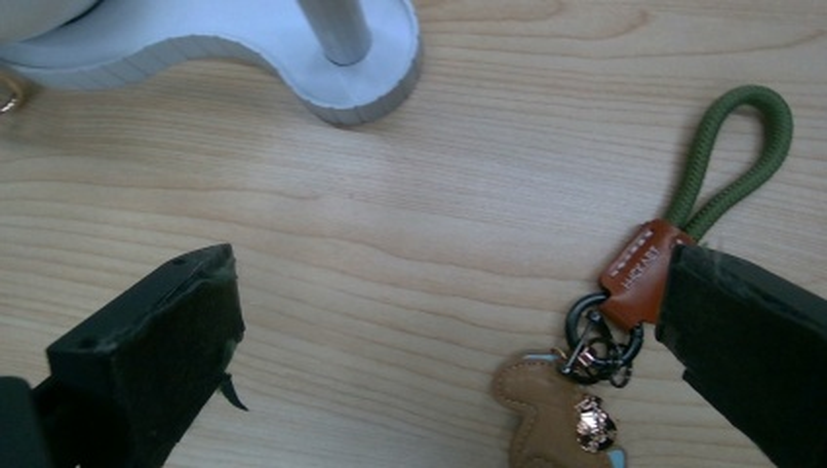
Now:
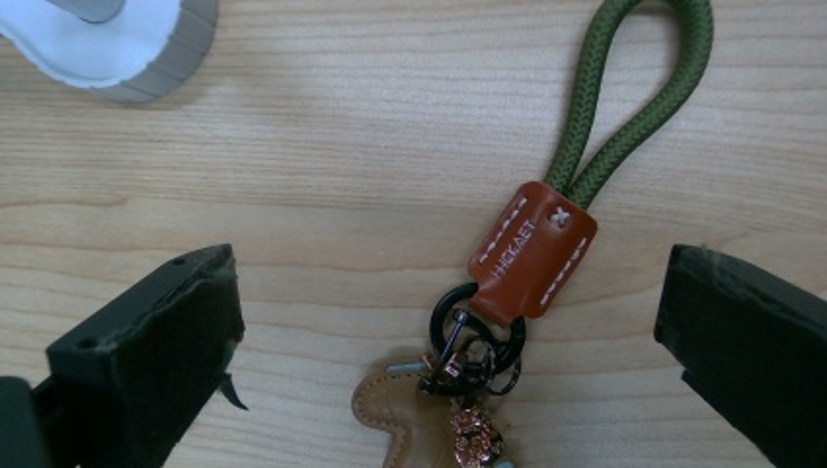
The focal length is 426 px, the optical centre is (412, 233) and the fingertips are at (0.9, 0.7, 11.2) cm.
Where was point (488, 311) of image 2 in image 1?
[616, 316]
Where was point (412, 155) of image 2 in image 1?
[558, 191]
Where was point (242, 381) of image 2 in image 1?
[390, 358]
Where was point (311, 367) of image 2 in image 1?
[453, 351]
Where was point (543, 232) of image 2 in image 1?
[666, 256]
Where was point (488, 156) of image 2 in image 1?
[618, 199]
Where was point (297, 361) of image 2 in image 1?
[442, 345]
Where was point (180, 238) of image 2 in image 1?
[360, 232]
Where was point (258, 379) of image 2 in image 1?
[404, 357]
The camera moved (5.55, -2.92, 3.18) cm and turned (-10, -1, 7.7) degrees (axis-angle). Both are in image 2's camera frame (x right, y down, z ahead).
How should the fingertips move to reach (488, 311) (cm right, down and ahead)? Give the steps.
In image 1: (616, 316)
Lens distortion: small
Without the rotation = (616, 316) rotated by (10, 1, -7.7) degrees = (627, 213)
Parallax in x = 627 - 488 = 139 px
Pixels from centre = 627 - 412 = 215 px
Depth = (focal length * move right - pixels from centre * move ahead) / parallax = (426 * 5.55 - 215 * 3.18) / 139 = (2364.3 - 683.7) / 139 = 1680.6 / 139 = 12.1 cm
Right of the camera = (x - centre x) * depth / focal length = (488 - 412) * 12.1 / 426 = 2.2 cm
Down from the camera = (y - centre y) * depth / focal length = (311 - 233) * 12.1 / 426 = 2.2 cm
Offset = (right, down, depth) - fingertips = (2.2, 2.2, 12.1) - (0.9, 0.7, 11.2) = (1.3, 1.5, 0.9) cm
Between the fingers? maybe
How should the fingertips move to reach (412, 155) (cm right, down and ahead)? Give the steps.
In image 1: (558, 191)
Lens distortion: small
Without the rotation = (558, 191) rotated by (10, 1, -7.7) degrees = (560, 93)
Parallax in x = 560 - 412 = 148 px
Pixels from centre = 560 - 412 = 148 px
Depth = (focal length * move right - pixels from centre * move ahead) / parallax = (426 * 5.55 - 148 * 3.18) / 148 = (2364.3 - 470.64) / 148 = 1893.66 / 148 = 12.8 cm
Right of the camera = (x - centre x) * depth / focal length = (412 - 412) * 12.8 / 426 = 0.0 cm
Down from the camera = (y - centre y) * depth / focal length = (155 - 233) * 12.8 / 426 = -2.3 cm
Offset = (right, down, depth) - fingertips = (0.0, -2.3, 12.8) - (0.9, 0.7, 11.2) = (-0.9, -3.0, 1.6) cm
Between the fingers? no
